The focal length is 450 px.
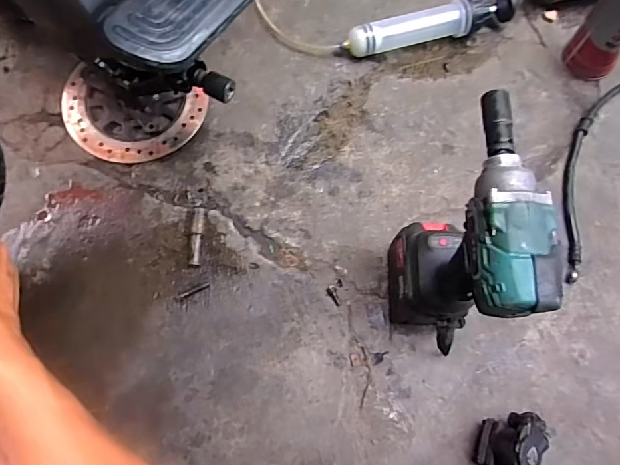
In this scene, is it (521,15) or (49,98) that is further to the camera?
(521,15)

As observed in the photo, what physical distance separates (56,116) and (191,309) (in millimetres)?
361

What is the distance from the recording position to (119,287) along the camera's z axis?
591 millimetres

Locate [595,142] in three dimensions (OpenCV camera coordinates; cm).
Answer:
(42.2, -13.3, 67.7)

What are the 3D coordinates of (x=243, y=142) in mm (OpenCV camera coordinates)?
(-100, -133, 674)

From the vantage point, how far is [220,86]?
53.3 cm

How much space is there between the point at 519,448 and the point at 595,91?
1.812 ft

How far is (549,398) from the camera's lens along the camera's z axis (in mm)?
568

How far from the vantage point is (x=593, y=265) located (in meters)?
0.63

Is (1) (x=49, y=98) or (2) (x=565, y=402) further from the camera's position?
(1) (x=49, y=98)

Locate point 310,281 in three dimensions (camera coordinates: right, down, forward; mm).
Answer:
(1, 67, 606)

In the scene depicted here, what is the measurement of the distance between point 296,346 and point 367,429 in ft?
0.44

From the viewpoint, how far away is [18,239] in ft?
1.98

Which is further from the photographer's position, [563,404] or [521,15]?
[521,15]

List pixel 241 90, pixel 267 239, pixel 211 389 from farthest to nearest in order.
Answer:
pixel 241 90
pixel 267 239
pixel 211 389

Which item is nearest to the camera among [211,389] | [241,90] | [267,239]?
[211,389]

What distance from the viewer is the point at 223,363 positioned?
1.871 feet

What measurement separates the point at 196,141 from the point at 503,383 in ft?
1.76

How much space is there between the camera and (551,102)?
71.3cm

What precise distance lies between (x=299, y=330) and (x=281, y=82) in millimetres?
379

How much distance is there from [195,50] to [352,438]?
0.46 metres

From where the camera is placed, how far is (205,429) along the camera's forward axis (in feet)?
1.78

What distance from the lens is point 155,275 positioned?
597mm
